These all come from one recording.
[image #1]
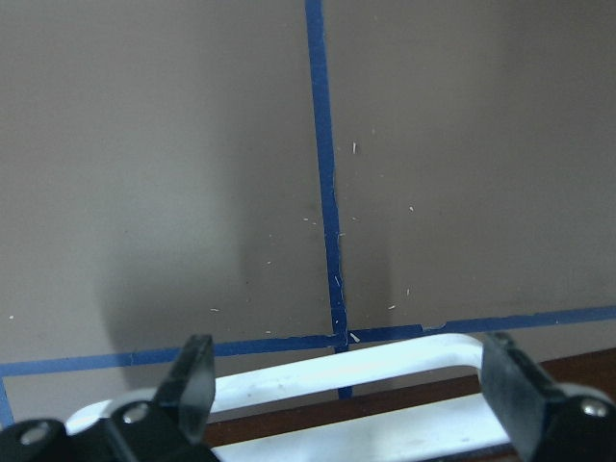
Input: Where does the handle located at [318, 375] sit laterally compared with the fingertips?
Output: 11 millimetres left
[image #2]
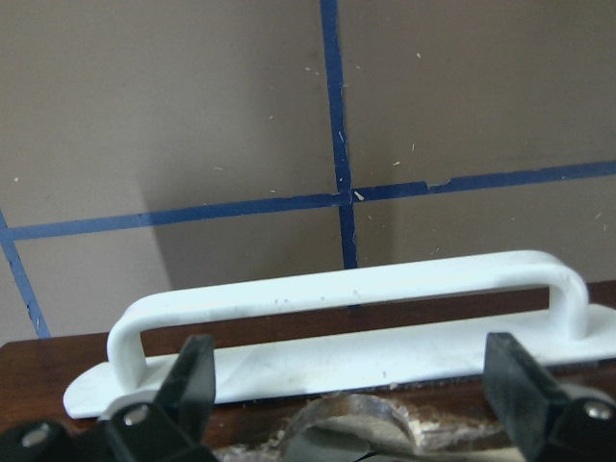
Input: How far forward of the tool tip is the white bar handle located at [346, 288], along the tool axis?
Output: about 5 millimetres
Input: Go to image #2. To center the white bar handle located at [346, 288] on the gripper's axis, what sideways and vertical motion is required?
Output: 0 millimetres left / 17 millimetres up
